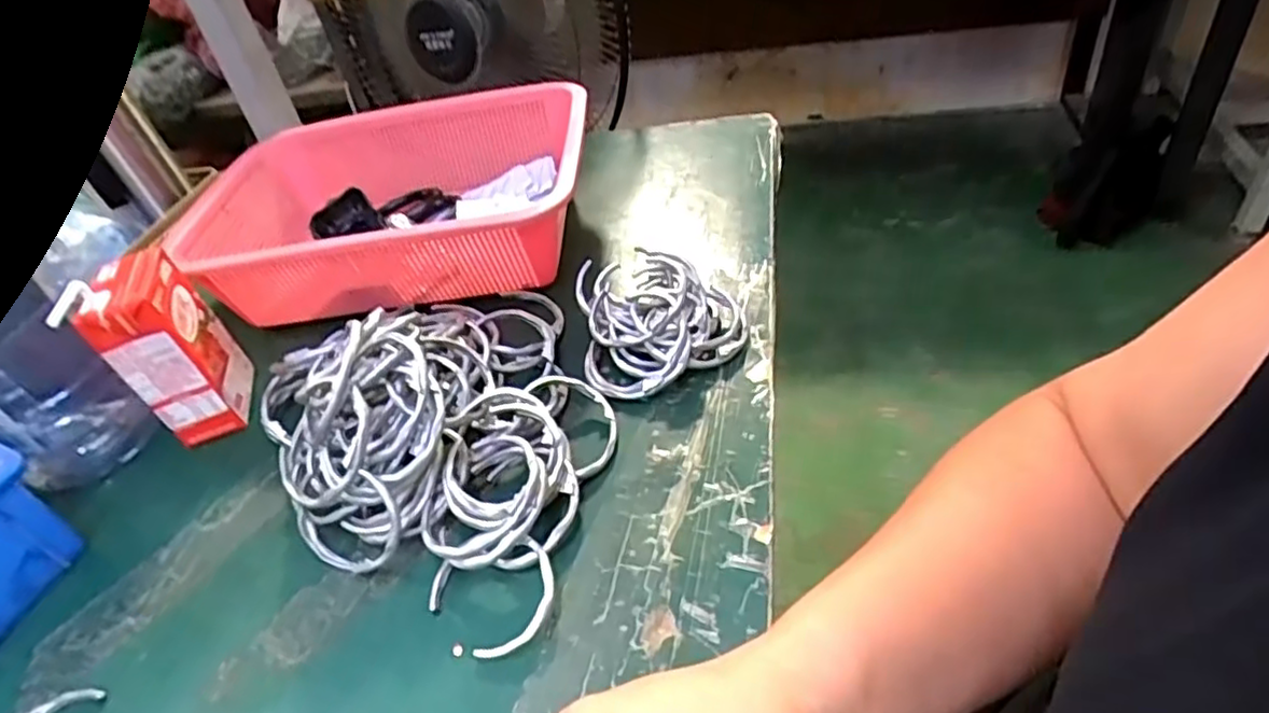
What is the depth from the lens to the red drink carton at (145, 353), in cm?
45.1
